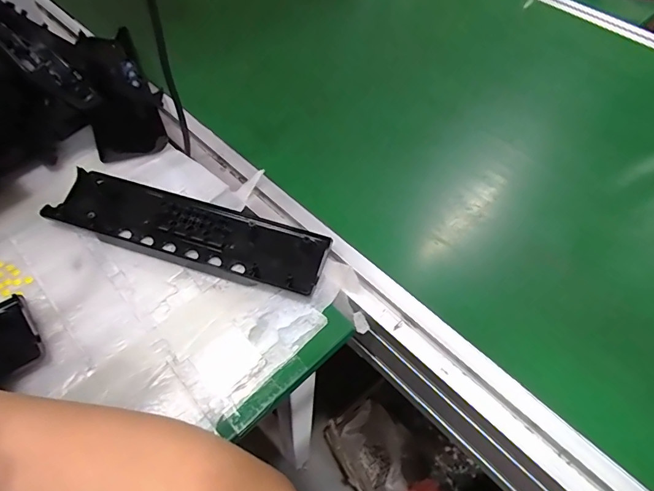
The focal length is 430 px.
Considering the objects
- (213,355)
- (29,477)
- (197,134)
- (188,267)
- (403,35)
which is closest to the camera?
(29,477)

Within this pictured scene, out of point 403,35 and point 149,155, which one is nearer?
point 149,155

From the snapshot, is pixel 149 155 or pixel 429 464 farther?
pixel 429 464

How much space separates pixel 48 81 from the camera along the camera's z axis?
39.9 cm

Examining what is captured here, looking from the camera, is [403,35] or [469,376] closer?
[469,376]

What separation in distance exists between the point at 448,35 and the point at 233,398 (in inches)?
50.60

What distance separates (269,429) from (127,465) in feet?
2.699

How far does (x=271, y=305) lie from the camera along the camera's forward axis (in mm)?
355

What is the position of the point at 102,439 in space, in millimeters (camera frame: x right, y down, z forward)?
(-111, 96, 214)

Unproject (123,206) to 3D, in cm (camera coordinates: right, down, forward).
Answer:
(-19.0, -3.6, 40.1)

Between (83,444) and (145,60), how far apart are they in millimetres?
474

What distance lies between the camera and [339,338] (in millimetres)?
348

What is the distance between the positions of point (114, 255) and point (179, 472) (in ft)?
0.710

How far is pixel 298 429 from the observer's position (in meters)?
0.673

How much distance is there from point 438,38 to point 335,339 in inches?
48.23

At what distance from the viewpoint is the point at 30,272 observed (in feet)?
1.175

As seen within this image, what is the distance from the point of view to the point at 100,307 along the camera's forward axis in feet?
1.138

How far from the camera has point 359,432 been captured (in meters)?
0.835

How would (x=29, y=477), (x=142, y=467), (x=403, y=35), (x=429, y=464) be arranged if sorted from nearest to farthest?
1. (x=29, y=477)
2. (x=142, y=467)
3. (x=429, y=464)
4. (x=403, y=35)

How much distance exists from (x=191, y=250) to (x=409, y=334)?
0.199 meters

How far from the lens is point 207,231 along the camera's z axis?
1.276 feet

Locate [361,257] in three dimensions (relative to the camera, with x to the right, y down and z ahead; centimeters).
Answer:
(3.2, 1.1, 40.1)

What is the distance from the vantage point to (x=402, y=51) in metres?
1.297
